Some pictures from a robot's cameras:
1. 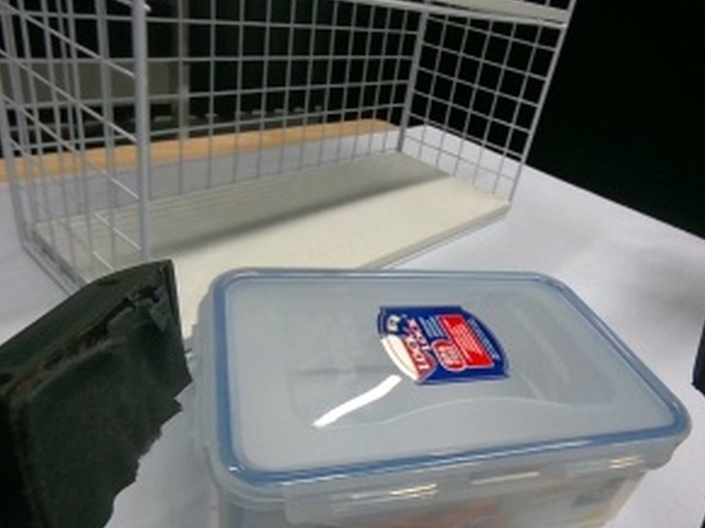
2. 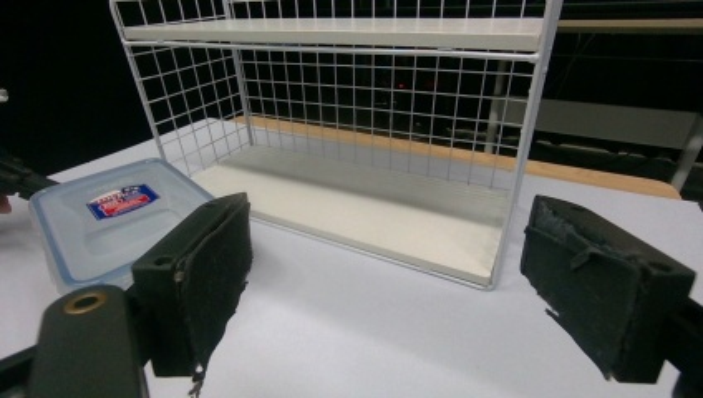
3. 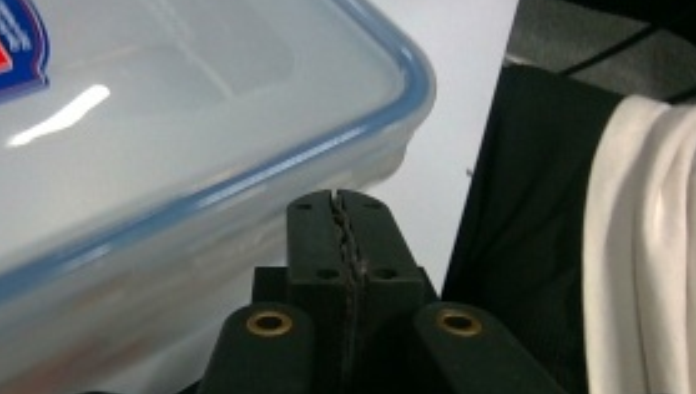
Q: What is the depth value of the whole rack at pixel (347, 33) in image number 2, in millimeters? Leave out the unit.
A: 272
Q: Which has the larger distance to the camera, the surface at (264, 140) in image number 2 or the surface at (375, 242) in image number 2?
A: surface at (264, 140) in image number 2
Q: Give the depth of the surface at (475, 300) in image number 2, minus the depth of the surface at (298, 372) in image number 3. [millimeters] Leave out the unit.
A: 233
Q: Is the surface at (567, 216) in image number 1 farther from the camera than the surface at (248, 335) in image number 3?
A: Yep.
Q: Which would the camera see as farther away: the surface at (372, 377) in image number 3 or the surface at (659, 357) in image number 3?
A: surface at (659, 357) in image number 3
